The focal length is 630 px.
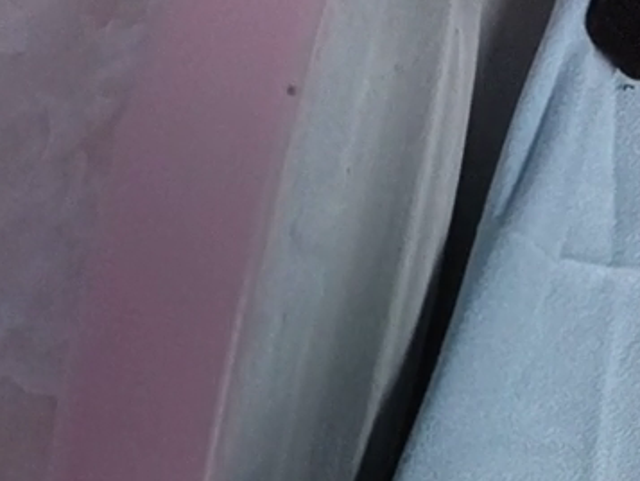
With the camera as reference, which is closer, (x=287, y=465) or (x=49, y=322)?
(x=287, y=465)

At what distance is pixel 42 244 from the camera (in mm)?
128

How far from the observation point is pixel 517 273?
0.339 ft

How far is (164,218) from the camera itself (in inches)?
4.76

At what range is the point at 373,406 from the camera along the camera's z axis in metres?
0.10

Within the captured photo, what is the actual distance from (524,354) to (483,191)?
1.27 inches

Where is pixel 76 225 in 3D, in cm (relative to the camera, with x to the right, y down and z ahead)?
(-5.2, -0.4, 12.8)

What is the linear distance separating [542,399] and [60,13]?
0.13 metres

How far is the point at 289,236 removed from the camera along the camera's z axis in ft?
0.37

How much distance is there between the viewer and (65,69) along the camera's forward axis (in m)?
0.14

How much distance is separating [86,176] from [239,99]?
3.7 centimetres

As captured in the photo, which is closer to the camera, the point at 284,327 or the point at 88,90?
the point at 284,327

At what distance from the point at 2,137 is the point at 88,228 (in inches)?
1.29

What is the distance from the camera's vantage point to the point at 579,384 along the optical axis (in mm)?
98

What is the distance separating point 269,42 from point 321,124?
2.3 cm

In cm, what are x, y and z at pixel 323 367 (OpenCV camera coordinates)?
(0.1, 2.1, 10.6)

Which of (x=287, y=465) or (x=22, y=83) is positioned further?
(x=22, y=83)

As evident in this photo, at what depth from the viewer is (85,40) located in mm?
136

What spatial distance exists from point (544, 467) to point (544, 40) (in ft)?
0.26

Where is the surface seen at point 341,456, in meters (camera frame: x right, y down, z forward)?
(0.003, 0.036, 0.102)

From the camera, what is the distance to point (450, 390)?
0.10 metres
